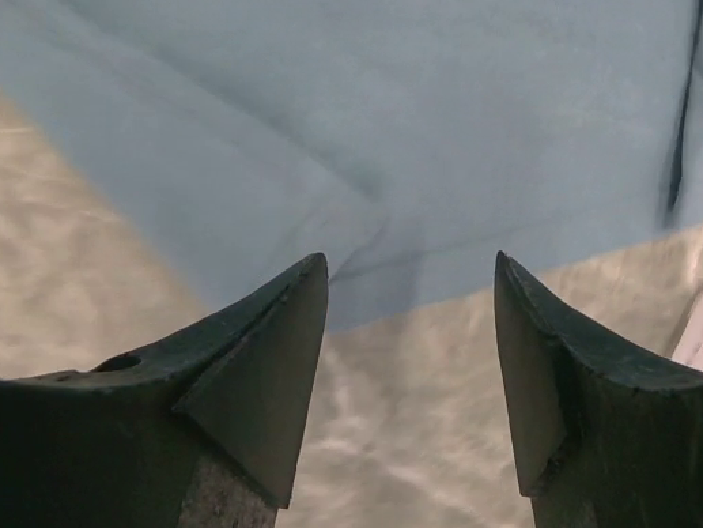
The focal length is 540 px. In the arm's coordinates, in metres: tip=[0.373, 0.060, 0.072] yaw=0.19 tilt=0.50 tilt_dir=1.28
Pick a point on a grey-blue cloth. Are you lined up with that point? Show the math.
Grey-blue cloth: pixel (465, 53)
Where the gripper would land: (375, 184)
Gap right in the image ≈ 0.035 m
Gap up in the image ≈ 0.047 m
Image right, in the arm's axes = (cos(yaw), sin(yaw)) = (cos(0.19), sin(0.19)) = (0.982, 0.189)
Image up, in the arm's axes = (-sin(yaw), cos(yaw)) = (-0.189, 0.982)
Move = gap right · image right + gap up · image up = 0.035 · (0.982, 0.189) + 0.047 · (-0.189, 0.982) = (0.025, 0.053) m
Target = tip + move = (0.373, 0.060) + (0.025, 0.053) = (0.398, 0.113) m
Distance to move = √(0.025² + 0.053²) = 0.059 m
Lined up (within 0.02 m)? 0.059 ≥ 0.02, so no
